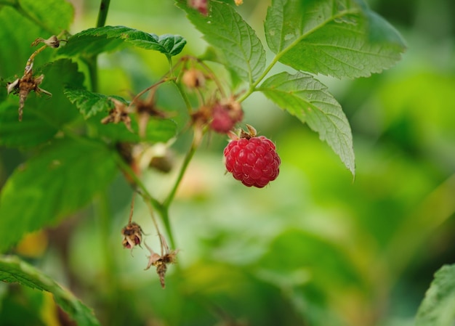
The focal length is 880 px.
Query: Which object, the spot at pixel x=243, y=256 or the berry stem at pixel x=180, y=174, has more distance to the camera?
Result: the spot at pixel x=243, y=256
Query: Which object, the dried calyx at pixel x=28, y=75 or the spot at pixel x=22, y=172, has more distance to the camera?
Result: the spot at pixel x=22, y=172
Query: Which object, the spot at pixel x=4, y=131 or the spot at pixel x=353, y=31, has more distance to the camera?
Result: the spot at pixel x=4, y=131
Query: From this vantage point, how far off is the red raspberry fruit at pixel x=252, y=160?
Result: 27.8 centimeters
Query: Calculate the distance from the berry stem at pixel x=180, y=174 to the red raspberry fruit at pixel x=252, y=160.
Result: 3.6 centimeters
Query: Let me check the distance from the spot at pixel x=22, y=172 to the dried calyx at pixel x=28, y=75.
Result: 7.4 centimeters
